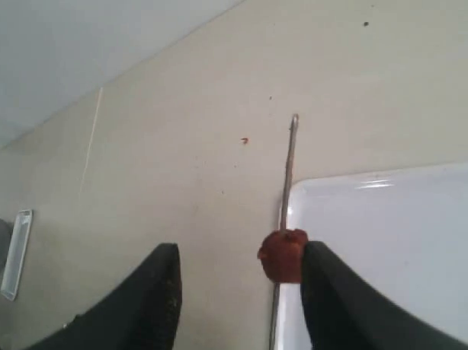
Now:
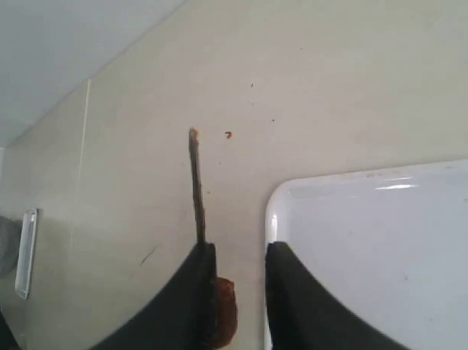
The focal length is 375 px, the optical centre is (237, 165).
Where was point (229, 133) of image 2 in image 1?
[246, 139]
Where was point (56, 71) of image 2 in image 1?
[69, 77]
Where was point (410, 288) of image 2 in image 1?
[411, 273]
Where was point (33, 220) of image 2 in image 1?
[26, 222]
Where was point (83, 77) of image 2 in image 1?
[94, 85]
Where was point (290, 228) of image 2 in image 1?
[302, 224]
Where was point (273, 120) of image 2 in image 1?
[289, 128]
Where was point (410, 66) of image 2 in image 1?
[416, 86]
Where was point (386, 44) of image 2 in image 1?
[395, 66]
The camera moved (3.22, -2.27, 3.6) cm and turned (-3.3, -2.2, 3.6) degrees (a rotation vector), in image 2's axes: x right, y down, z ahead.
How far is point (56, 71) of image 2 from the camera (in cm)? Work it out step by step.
Match in image 1: (69, 77)
Lens distortion: small
Corrected for the turn = (69, 77) rotated by (3.3, 2.2, -3.6) degrees = (78, 66)
Shift in x = 78 - 56 = 22 px
Pixels from centre = 78 - 237 = -159 px
Depth = (focal length * move right - pixels from centre * move ahead) / shift = (375 * 3.22 - (-159) * 3.6) / 22 = (1207.5 - (-572.4)) / 22 = 1779.9 / 22 = 80.9 cm
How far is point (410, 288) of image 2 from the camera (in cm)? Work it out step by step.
Match in image 1: (411, 273)
Lens distortion: small
Corrected for the turn = (411, 273) rotated by (3.3, 2.2, -3.6) degrees = (432, 240)
Shift in y = 240 - 288 = -48 px
Pixels from centre = 240 - 165 = 75 px
Depth = (focal length * move down - pixels from centre * move ahead) / shift = (375 * (-2.27) - 75 * 3.6) / (-48) = (-851.25 - 270) / (-48) = -1121.25 / (-48) = 23.4 cm
